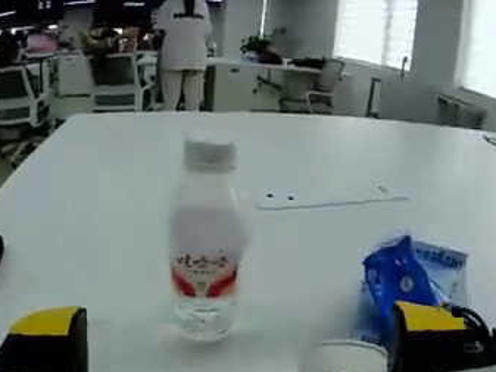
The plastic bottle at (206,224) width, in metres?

0.051 metres

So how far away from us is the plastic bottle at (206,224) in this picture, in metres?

0.189 metres

